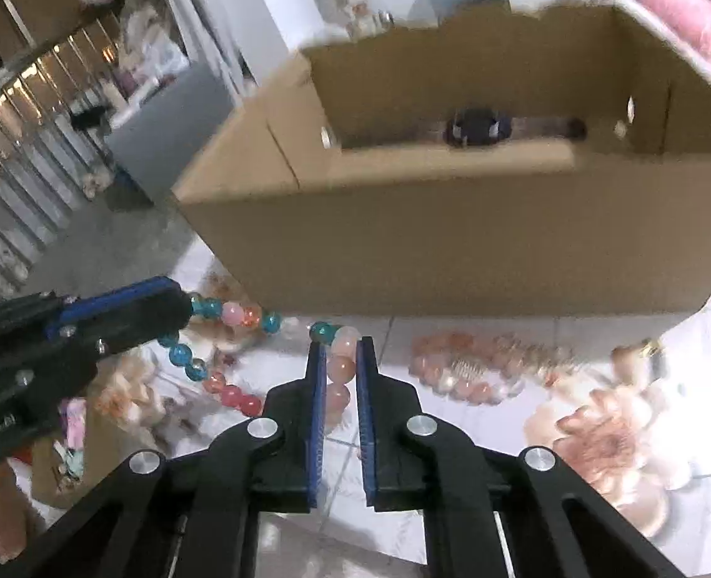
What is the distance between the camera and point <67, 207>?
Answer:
74.1 in
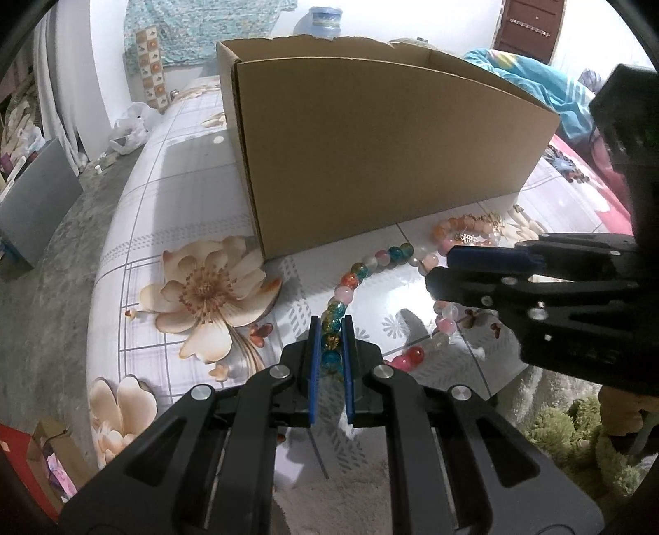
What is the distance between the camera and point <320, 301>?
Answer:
5.4 in
